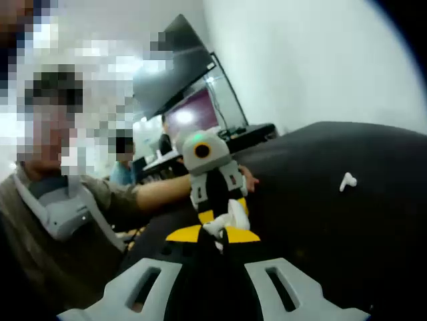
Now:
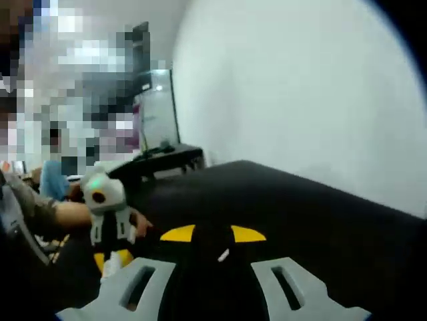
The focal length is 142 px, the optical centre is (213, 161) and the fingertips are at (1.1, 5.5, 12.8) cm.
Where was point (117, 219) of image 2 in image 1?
[223, 173]
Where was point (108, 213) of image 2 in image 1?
[210, 171]
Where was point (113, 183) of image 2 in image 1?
[216, 136]
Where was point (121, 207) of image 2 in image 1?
[226, 161]
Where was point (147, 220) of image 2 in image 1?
[252, 176]
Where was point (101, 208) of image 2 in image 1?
[204, 166]
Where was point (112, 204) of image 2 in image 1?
[216, 158]
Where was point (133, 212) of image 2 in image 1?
[239, 166]
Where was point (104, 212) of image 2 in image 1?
[206, 171]
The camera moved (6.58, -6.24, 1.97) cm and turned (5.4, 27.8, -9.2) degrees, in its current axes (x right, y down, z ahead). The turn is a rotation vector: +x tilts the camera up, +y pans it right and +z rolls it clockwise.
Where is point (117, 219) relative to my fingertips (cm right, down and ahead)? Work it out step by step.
Match in image 1: (223, 173)
Lens distortion: too large to triangulate
Depth ≈ 18.7 cm
Right of the camera ≈ -16.6 cm
Down from the camera ≈ 10.0 cm
Offset = (right, down, depth) - fingertips = (-16.6, 10.0, 18.7) - (1.1, 5.5, 12.8) = (-17.7, 4.5, 5.9) cm
Between the fingers? no
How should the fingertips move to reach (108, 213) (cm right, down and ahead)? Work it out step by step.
Match in image 1: (210, 171)
Lens distortion: too large to triangulate
Depth ≈ 19.0 cm
Right of the camera ≈ -18.9 cm
Down from the camera ≈ 9.3 cm
Offset = (right, down, depth) - fingertips = (-18.9, 9.3, 19.0) - (1.1, 5.5, 12.8) = (-20.0, 3.8, 6.2) cm
Between the fingers? no
